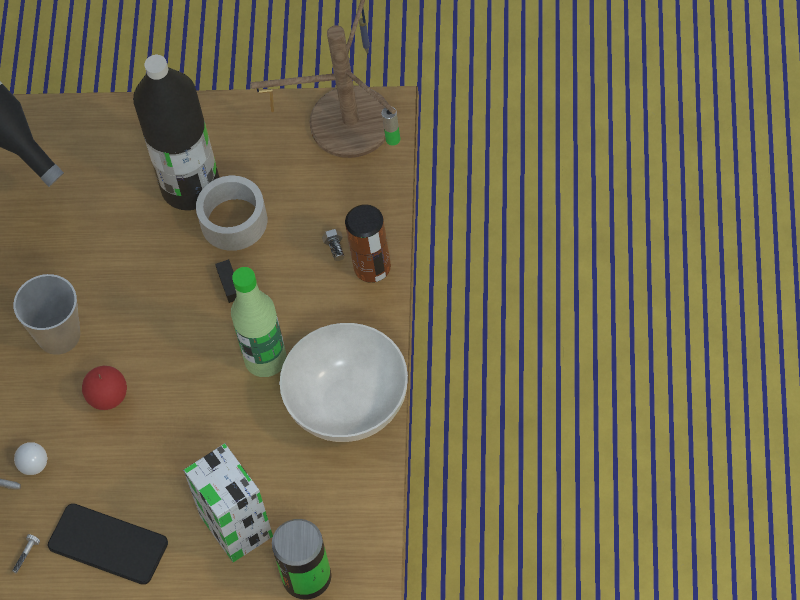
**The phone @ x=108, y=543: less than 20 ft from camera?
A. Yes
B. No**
A

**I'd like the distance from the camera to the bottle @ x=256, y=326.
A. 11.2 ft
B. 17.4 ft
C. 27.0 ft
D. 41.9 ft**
A

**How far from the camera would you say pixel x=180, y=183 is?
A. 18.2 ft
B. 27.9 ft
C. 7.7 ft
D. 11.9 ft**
D

